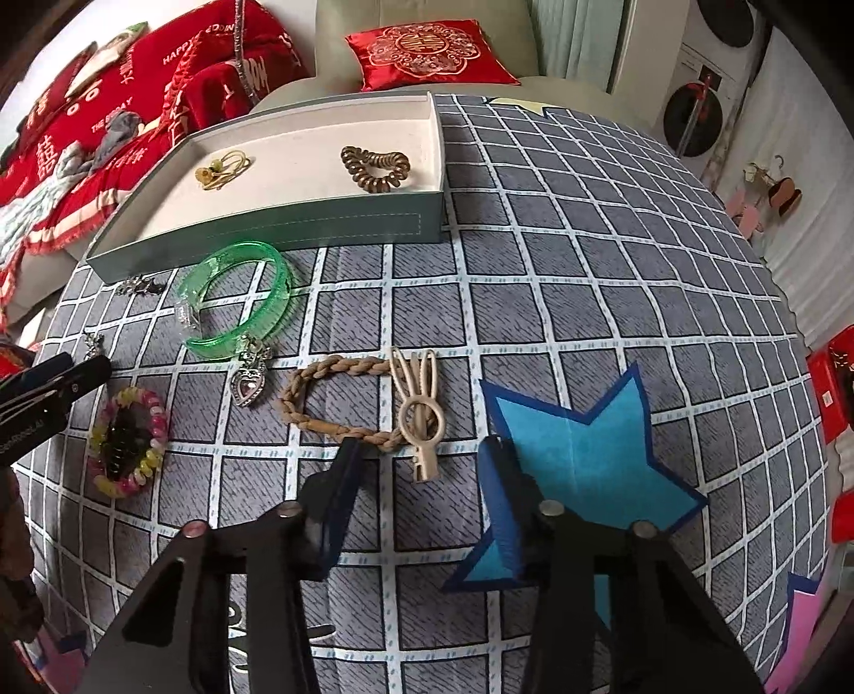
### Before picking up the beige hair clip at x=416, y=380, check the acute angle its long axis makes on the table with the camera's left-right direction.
83°

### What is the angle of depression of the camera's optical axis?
60°

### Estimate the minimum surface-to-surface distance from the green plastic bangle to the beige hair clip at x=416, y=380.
0.06m

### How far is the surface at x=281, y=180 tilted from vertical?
90°

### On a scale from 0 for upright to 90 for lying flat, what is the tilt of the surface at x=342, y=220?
0°

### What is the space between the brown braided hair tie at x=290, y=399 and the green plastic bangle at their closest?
0.03m

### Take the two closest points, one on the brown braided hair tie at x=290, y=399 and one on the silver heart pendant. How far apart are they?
0.01m

